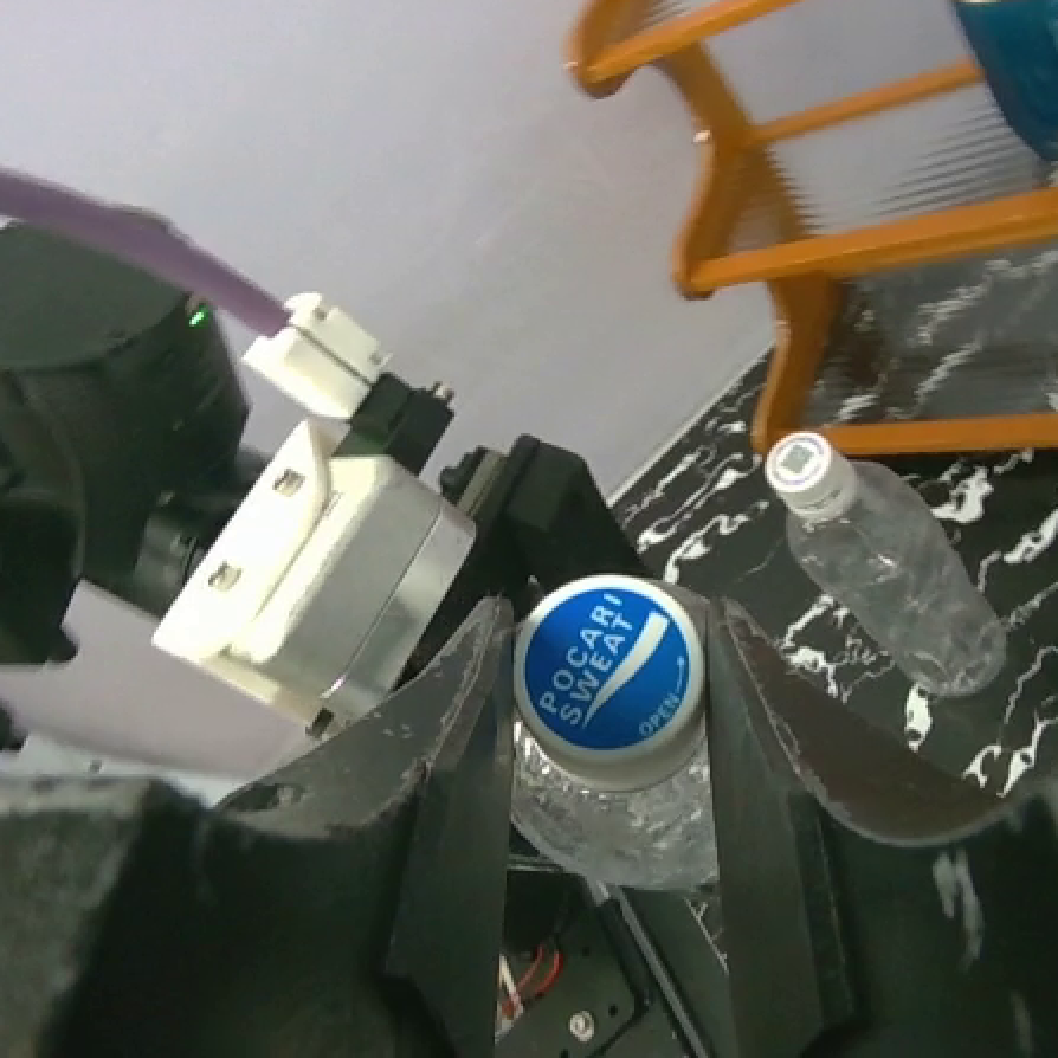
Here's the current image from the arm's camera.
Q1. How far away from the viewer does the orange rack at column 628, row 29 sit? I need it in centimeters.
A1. Maybe 53.1 cm.

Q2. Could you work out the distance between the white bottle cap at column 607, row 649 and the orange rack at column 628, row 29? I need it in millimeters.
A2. About 498 mm apart.

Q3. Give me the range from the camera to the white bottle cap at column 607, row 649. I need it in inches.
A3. About 5.0 in from the camera.

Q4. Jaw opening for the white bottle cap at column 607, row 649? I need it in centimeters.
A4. I'd estimate 2.2 cm.

